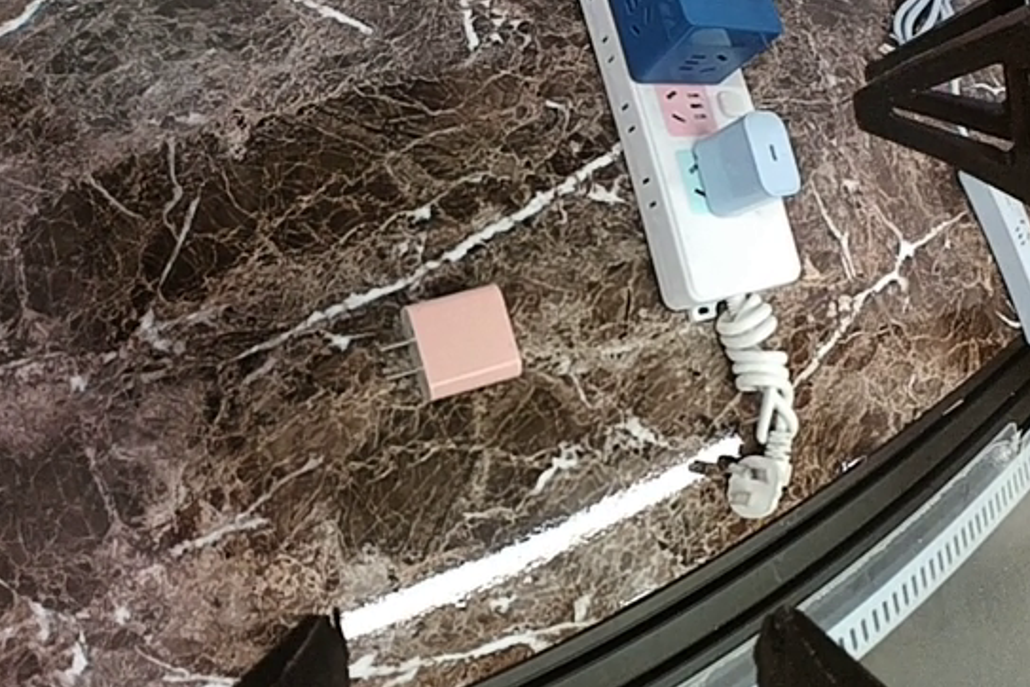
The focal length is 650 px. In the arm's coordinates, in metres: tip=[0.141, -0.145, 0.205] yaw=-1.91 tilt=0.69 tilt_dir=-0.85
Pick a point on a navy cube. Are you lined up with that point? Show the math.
Navy cube: at (695, 14)
Spot straight below the gripper: (391, 500)
Offset right in the picture ≈ 0.114 m
Offset up in the picture ≈ 0.209 m
Picture right, in the arm's axes = (cos(yaw), sin(yaw)) = (cos(-1.91), sin(-1.91)) = (-0.333, -0.943)
Picture up, in the arm's axes = (-sin(yaw), cos(yaw)) = (0.943, -0.333)
Move = offset right × picture right + offset up × picture up = 0.114 × (-0.333, -0.943) + 0.209 × (0.943, -0.333) = (0.159, -0.177) m
Goal = tip + move = (0.141, -0.145) + (0.159, -0.177) = (0.300, -0.322) m
Distance to move = √(0.159² + (-0.177)²) = 0.238 m
Lined up (within 0.02 m)? 0.238 ≥ 0.02, so no
